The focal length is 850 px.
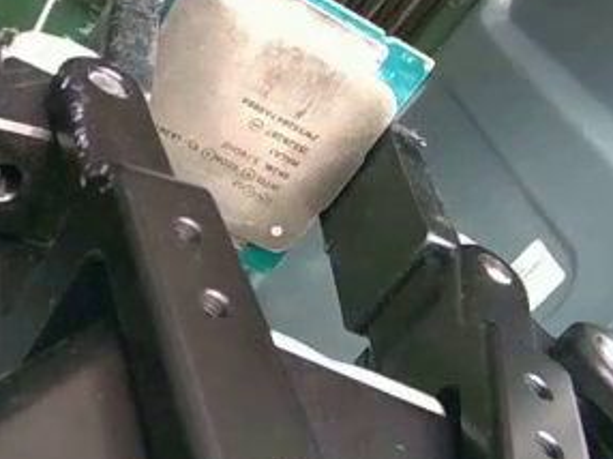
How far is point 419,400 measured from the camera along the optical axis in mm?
98

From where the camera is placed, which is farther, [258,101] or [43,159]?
[258,101]

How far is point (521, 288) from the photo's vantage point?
0.414 feet

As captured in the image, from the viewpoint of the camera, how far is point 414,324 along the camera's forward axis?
0.122m

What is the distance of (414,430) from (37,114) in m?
0.058

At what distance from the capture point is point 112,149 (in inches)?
3.79

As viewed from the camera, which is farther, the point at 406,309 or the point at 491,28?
the point at 491,28

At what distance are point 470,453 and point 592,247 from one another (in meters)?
0.127

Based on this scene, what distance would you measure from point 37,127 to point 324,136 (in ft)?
0.189

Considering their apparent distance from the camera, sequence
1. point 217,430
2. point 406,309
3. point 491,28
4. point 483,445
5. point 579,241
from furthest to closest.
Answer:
point 491,28 > point 579,241 > point 406,309 > point 483,445 > point 217,430

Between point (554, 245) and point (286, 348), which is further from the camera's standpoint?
point (554, 245)

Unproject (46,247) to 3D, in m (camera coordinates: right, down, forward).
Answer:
(-0.033, 0.002, 0.105)

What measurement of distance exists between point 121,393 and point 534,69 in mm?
212

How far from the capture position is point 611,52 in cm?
23.5

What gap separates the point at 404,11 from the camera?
11.33 inches

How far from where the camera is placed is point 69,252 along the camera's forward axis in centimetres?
9.2

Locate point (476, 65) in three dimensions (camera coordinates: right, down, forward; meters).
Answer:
(0.055, -0.053, 0.279)

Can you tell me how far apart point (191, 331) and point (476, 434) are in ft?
0.115

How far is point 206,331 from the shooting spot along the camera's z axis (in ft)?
0.244

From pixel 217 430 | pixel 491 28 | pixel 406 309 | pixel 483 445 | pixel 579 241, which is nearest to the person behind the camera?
pixel 217 430

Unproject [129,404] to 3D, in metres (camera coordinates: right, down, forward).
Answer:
(-0.015, 0.015, 0.072)

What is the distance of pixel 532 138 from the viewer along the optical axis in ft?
0.791

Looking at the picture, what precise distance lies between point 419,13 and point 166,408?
0.243m
